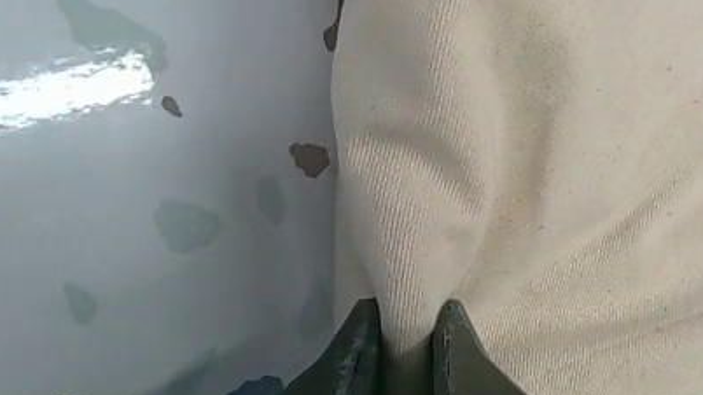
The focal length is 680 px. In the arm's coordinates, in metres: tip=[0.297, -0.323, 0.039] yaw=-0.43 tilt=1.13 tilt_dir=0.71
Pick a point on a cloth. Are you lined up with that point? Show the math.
Cloth: pixel (595, 27)
Spot straight below the gripper: (342, 308)
Gap right in the picture ~ 0.023 m
Gap up in the picture ~ 0.061 m
Picture right, in the arm's axes = (cos(yaw), sin(yaw)) = (cos(-0.43), sin(-0.43)) = (0.909, -0.417)
Picture up, in the arm's axes = (-sin(yaw), cos(yaw)) = (0.417, 0.909)
Move = gap right * picture right + gap up * picture up = 0.023 * (0.909, -0.417) + 0.061 * (0.417, 0.909) = (0.046, 0.046) m
Goal = tip + move = (0.297, -0.323) + (0.046, 0.046) = (0.343, -0.277) m
Distance to move = sqrt(0.046**2 + 0.046**2) = 0.065 m
Lined up (within 0.02 m)? 0.065 >= 0.02, so no
